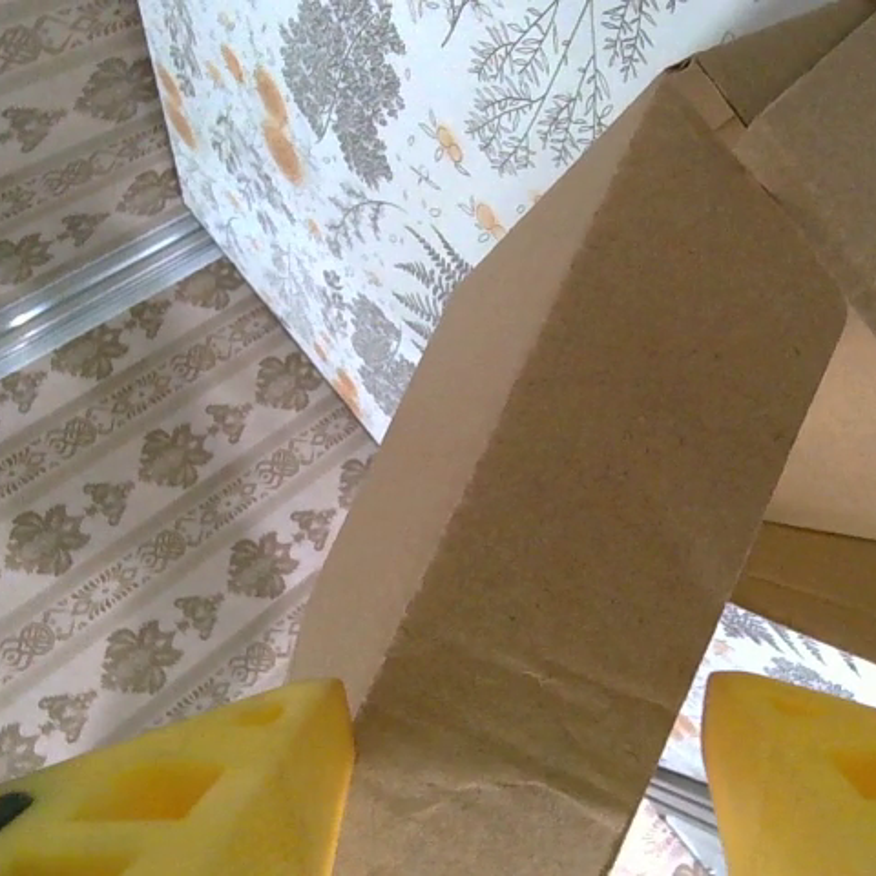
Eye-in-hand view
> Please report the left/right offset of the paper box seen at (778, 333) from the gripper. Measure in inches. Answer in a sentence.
With respect to the gripper tips, the lateral displacement of the paper box is 1.6 inches right.
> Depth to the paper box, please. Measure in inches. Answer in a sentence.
The paper box is at a depth of 4.5 inches.
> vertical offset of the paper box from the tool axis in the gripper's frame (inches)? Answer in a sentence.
The vertical component of the paper box's offset from the gripper axis, in the wrist image, is 1.5 inches up.
